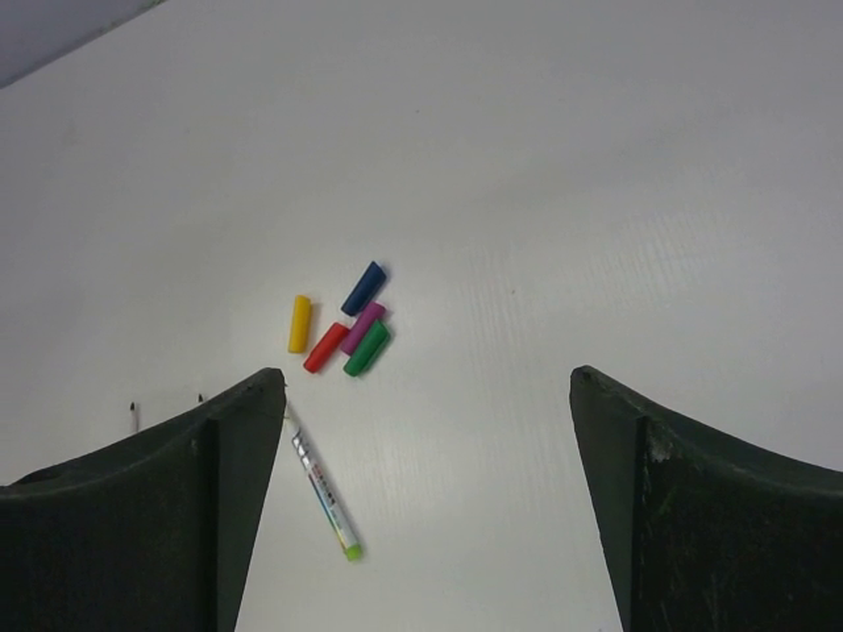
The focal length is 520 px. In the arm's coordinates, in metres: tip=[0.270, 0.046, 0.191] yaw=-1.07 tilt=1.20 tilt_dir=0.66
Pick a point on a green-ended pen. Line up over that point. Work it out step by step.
Green-ended pen: pixel (329, 500)
Where the gripper would land: (540, 423)
Error right in the picture: about -0.139 m
Error up in the picture: about -0.046 m
Picture right, in the arm's axes = (cos(yaw), sin(yaw)) = (cos(-1.07), sin(-1.07)) = (0.480, -0.877)
Picture up, in the arm's axes = (-sin(yaw), cos(yaw)) = (0.877, 0.480)
Move = error right * picture right + error up * picture up = -0.139 * (0.480, -0.877) + (-0.046) * (0.877, 0.480) = (-0.107, 0.100) m
New position = tip + move = (0.270, 0.046) + (-0.107, 0.100) = (0.163, 0.146) m
Length of the move = sqrt((-0.107)^2 + 0.100^2) = 0.146 m
Lined up already (within 0.02 m)? 0.146 >= 0.02, so no
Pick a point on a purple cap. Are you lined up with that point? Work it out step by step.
Purple cap: pixel (376, 310)
Where the gripper would land: (540, 423)
Error right in the picture: about -0.106 m
Error up in the picture: about 0.080 m
Picture right, in the arm's axes = (cos(yaw), sin(yaw)) = (cos(-1.07), sin(-1.07)) = (0.480, -0.877)
Picture up, in the arm's axes = (-sin(yaw), cos(yaw)) = (0.877, 0.480)
Move = error right * picture right + error up * picture up = -0.106 * (0.480, -0.877) + 0.080 * (0.877, 0.480) = (0.019, 0.131) m
New position = tip + move = (0.270, 0.046) + (0.019, 0.131) = (0.289, 0.177) m
Length of the move = sqrt(0.019^2 + 0.131^2) = 0.132 m
Lined up (within 0.02 m)? 0.132 >= 0.02, so no
